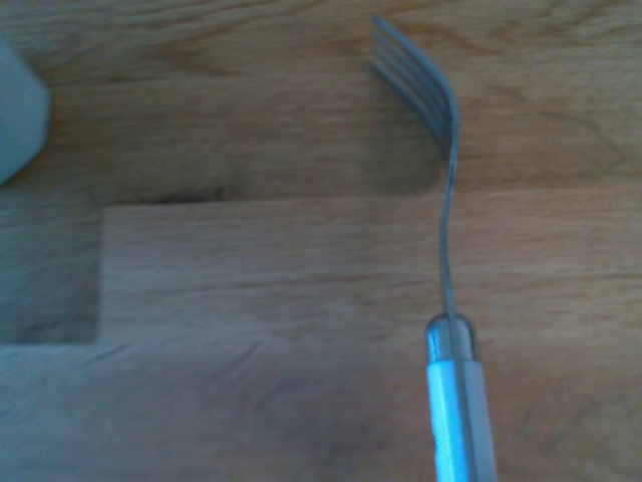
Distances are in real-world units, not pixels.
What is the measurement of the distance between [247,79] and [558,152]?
119 mm

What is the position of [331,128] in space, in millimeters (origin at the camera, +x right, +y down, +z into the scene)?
(1, -44, 226)

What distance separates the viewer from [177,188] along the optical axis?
8.93 inches

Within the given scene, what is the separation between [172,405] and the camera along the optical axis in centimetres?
20.6

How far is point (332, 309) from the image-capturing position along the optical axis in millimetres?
210

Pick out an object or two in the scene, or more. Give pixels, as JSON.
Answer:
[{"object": "fork", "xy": [461, 412]}]

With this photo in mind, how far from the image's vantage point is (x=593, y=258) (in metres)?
0.20

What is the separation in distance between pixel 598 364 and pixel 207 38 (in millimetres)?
187

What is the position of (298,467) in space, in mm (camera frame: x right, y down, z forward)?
(-10, 73, 198)

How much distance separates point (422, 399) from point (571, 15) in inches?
5.95

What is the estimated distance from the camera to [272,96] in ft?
0.76

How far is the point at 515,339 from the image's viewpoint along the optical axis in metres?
0.20

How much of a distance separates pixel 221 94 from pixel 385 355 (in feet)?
0.39

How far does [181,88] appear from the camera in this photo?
0.24 metres

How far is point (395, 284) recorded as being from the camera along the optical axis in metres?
0.21
